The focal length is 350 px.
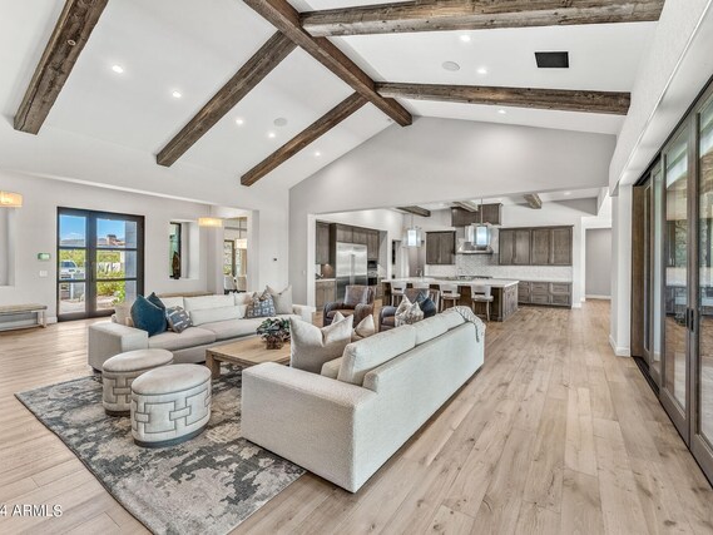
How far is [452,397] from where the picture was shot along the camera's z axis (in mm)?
3377

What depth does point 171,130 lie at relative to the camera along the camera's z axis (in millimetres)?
5842

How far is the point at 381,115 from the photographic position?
6819mm

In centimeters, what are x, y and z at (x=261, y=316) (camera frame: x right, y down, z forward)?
(-146, 76, 544)

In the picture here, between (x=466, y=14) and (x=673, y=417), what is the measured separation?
390 centimetres

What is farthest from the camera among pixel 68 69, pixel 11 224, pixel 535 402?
pixel 11 224

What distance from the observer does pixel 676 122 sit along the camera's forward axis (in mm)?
2650

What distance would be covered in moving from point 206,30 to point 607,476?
18.8ft

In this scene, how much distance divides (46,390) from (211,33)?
4321 millimetres

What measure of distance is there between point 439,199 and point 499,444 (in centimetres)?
488

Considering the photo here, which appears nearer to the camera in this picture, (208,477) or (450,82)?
(208,477)

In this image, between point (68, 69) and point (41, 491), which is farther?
point (68, 69)

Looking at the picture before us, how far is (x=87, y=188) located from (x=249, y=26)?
5.87m

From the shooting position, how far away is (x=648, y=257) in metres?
4.12

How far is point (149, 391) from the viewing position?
248cm

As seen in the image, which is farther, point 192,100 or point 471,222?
point 471,222

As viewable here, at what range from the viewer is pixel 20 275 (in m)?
6.94

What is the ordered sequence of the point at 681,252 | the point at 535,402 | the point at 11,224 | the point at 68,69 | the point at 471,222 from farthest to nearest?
the point at 471,222, the point at 11,224, the point at 68,69, the point at 535,402, the point at 681,252

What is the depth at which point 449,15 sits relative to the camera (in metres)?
3.15

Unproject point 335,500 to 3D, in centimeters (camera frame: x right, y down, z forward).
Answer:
(-11, 131, 195)

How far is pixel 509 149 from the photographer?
5.80 meters

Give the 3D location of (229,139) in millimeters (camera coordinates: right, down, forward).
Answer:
(-2303, -2343, 6470)

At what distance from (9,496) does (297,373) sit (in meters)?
1.70
